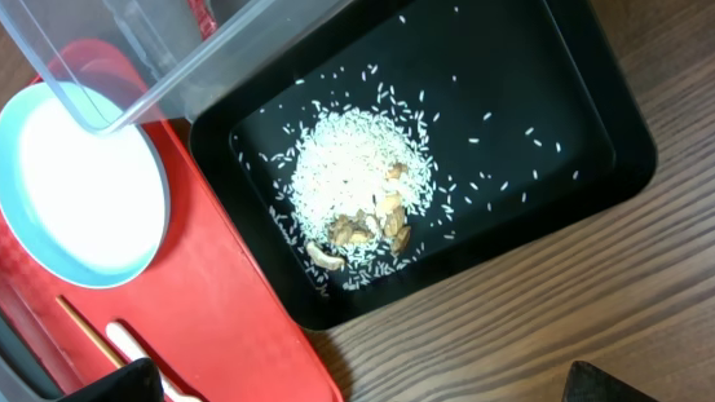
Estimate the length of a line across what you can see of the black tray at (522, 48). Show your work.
Physical size ≈ 27.7 cm
Opposite edges: (229, 214), (608, 49)
Size in the image = √((608 − 229)² + (214 − 49)²) = 413 px
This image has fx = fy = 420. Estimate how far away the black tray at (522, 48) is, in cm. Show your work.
Depth = focal length × physical size / size in the image = 420 × 27.7 / 413 = 28.2 cm
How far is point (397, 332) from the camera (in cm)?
35.4
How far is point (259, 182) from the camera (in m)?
0.34
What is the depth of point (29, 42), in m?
0.24
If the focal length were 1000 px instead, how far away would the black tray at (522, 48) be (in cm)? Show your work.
Depth = focal length × physical size / size in the image = 1000 × 27.7 / 413 = 67.1 cm
